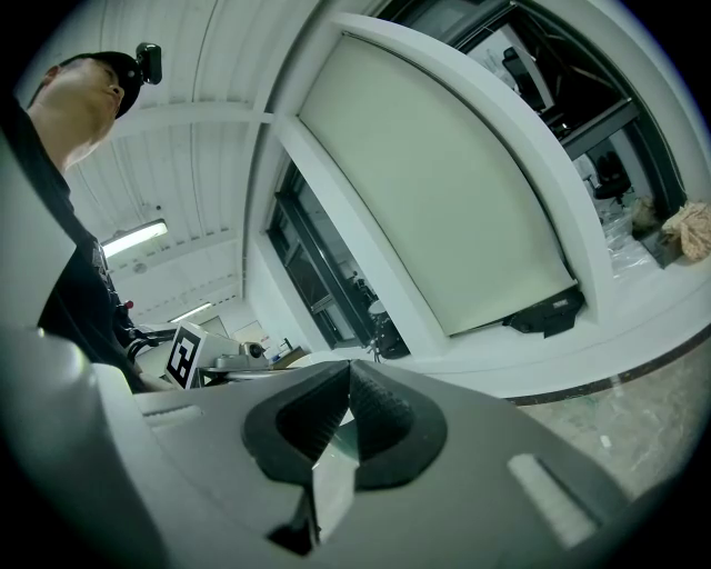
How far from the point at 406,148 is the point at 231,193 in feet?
6.805

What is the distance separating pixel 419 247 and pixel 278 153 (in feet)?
5.196

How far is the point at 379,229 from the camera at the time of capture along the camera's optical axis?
3.086 feet

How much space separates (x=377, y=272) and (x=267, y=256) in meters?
1.923

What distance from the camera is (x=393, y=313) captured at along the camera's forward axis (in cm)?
95.5

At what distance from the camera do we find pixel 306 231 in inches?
69.85

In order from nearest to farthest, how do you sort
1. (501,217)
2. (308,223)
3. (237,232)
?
(501,217) < (308,223) < (237,232)

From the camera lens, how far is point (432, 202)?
72.9 cm

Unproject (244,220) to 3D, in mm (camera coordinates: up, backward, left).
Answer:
(831, -2029, 1535)

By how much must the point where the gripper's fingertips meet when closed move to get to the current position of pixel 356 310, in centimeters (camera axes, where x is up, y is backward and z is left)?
(-25.5, -157.6, -1.6)

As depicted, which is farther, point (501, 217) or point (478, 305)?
point (478, 305)

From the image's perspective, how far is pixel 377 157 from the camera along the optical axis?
31.63 inches

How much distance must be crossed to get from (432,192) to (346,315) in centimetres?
130.1

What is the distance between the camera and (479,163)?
0.540m

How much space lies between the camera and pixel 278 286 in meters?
2.164

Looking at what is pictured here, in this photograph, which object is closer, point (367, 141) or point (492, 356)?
point (492, 356)

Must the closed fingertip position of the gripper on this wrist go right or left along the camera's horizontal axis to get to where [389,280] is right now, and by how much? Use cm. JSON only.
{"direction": "right", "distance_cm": 19.2}

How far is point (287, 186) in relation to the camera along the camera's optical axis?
1.732m

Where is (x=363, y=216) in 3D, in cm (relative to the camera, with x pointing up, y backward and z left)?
(36.3, -91.6, -4.9)

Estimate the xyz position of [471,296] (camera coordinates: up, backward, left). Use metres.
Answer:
(-0.081, -0.752, -0.590)

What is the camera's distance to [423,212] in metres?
0.773

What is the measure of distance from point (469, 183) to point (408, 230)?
377mm

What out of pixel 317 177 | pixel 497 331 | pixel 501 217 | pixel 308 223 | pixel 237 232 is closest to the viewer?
pixel 501 217

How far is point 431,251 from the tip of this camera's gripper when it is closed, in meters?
0.842

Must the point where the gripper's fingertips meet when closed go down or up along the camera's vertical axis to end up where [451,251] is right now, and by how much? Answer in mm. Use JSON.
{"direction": "up", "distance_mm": 193}

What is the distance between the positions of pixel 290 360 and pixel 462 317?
217.6 cm
